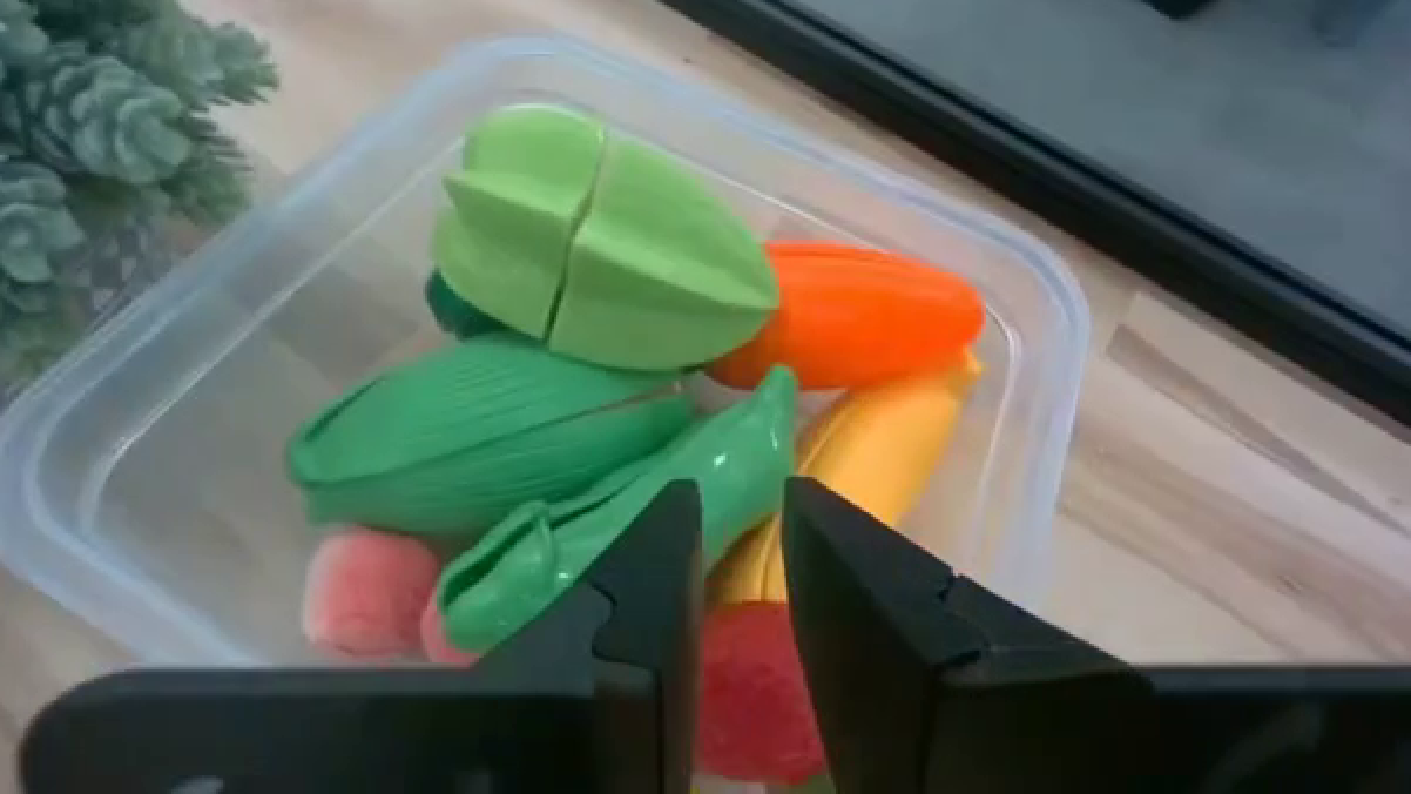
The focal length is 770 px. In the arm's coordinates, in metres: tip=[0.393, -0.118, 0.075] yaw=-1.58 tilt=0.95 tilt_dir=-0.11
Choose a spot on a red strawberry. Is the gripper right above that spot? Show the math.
Red strawberry: at (752, 689)
Where the gripper would land: (661, 659)
Offset right in the image ~ 0.011 m
Offset up in the image ~ -0.016 m
Image right, in the arm's axes = (cos(yaw), sin(yaw)) = (cos(-1.58), sin(-1.58)) = (-0.009, -1.000)
Image up, in the arm's axes = (-sin(yaw), cos(yaw)) = (1.000, -0.009)
Move = offset right * image right + offset up * image up = 0.011 * (-0.009, -1.000) + (-0.016) * (1.000, -0.009) = (-0.016, -0.011) m
Target = tip + move = (0.393, -0.118) + (-0.016, -0.011) = (0.377, -0.129) m
Distance to move = sqrt((-0.016)**2 + (-0.011)**2) = 0.019 m
Lined up (within 0.02 m)? 0.019 < 0.02, so yes
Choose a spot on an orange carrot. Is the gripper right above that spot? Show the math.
Orange carrot: at (869, 323)
Where the gripper would land: (661, 659)
Offset right in the image ~ 0.040 m
Offset up in the image ~ 0.062 m
Image right, in the arm's axes = (cos(yaw), sin(yaw)) = (cos(-1.58), sin(-1.58)) = (-0.009, -1.000)
Image up, in the arm's axes = (-sin(yaw), cos(yaw)) = (1.000, -0.009)
Move = offset right * image right + offset up * image up = 0.040 * (-0.009, -1.000) + 0.062 * (1.000, -0.009) = (0.062, -0.041) m
Target = tip + move = (0.393, -0.118) + (0.062, -0.041) = (0.455, -0.159) m
Distance to move = sqrt(0.062**2 + (-0.041)**2) = 0.074 m
Lined up (within 0.02 m)? 0.074 >= 0.02, so no
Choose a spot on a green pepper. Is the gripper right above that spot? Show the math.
Green pepper: at (585, 245)
Where the gripper would land: (661, 659)
Offset right in the image ~ -0.026 m
Offset up in the image ~ 0.063 m
Image right, in the arm's axes = (cos(yaw), sin(yaw)) = (cos(-1.58), sin(-1.58)) = (-0.009, -1.000)
Image up, in the arm's axes = (-sin(yaw), cos(yaw)) = (1.000, -0.009)
Move = offset right * image right + offset up * image up = -0.026 * (-0.009, -1.000) + 0.063 * (1.000, -0.009) = (0.063, 0.025) m
Target = tip + move = (0.393, -0.118) + (0.063, 0.025) = (0.456, -0.093) m
Distance to move = sqrt(0.063**2 + 0.025**2) = 0.068 m
Lined up (within 0.02 m)? 0.068 >= 0.02, so no
